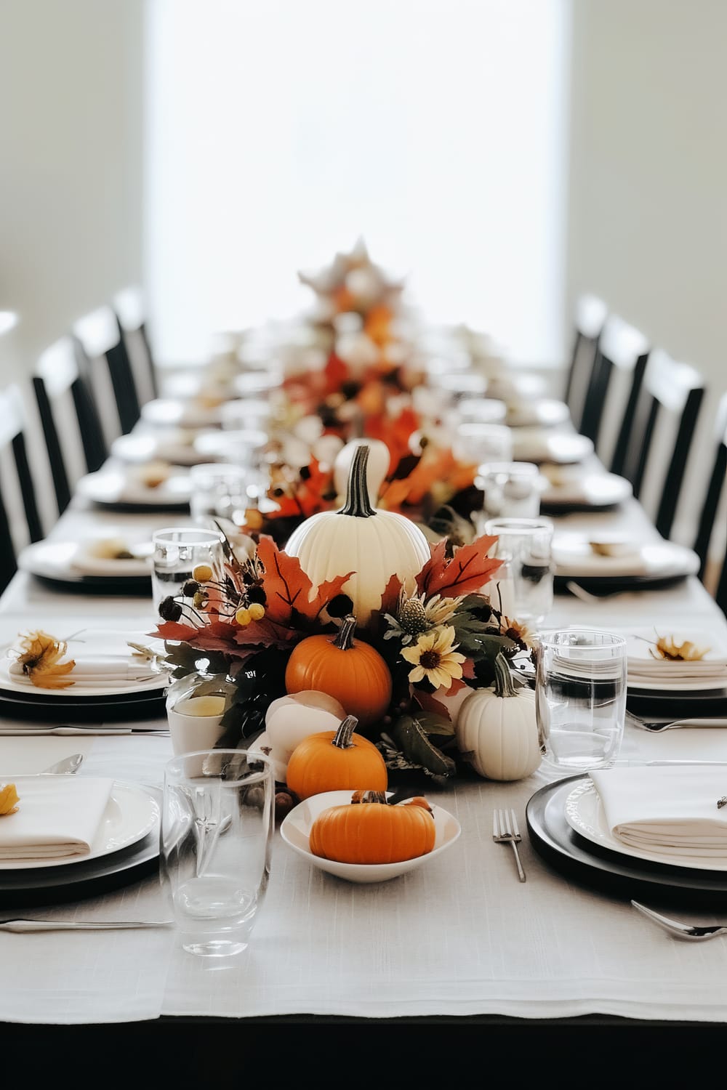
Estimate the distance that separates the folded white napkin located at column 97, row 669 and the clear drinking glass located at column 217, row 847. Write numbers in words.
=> Two feet
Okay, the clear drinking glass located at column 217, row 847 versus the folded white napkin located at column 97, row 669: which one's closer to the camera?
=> The clear drinking glass
